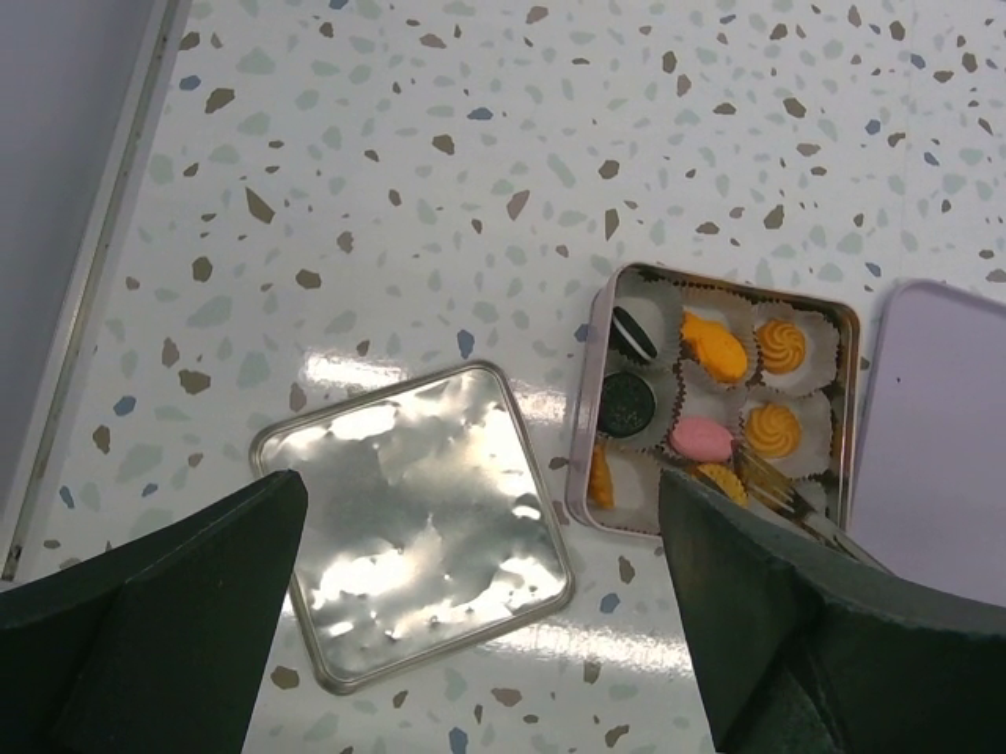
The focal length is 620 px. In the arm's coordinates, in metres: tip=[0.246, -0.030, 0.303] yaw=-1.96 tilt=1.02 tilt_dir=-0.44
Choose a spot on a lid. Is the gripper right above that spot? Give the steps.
Lid: at (431, 553)
Where the gripper would land: (459, 489)
Gap right in the picture ≈ -0.020 m
Gap up in the picture ≈ -0.044 m
Picture right, in the arm's axes = (cos(yaw), sin(yaw)) = (cos(-1.96), sin(-1.96)) = (-0.379, -0.925)
Picture up, in the arm's axes = (-sin(yaw), cos(yaw)) = (0.925, -0.379)
Move = gap right × picture right + gap up × picture up = -0.020 × (-0.379, -0.925) + (-0.044) × (0.925, -0.379) = (-0.033, 0.035) m
New position = tip + move = (0.246, -0.030) + (-0.033, 0.035) = (0.213, 0.005) m
Distance to move = √((-0.033)² + 0.035²) = 0.048 m
Lined up (within 0.02 m)? 0.048 ≥ 0.02, so no
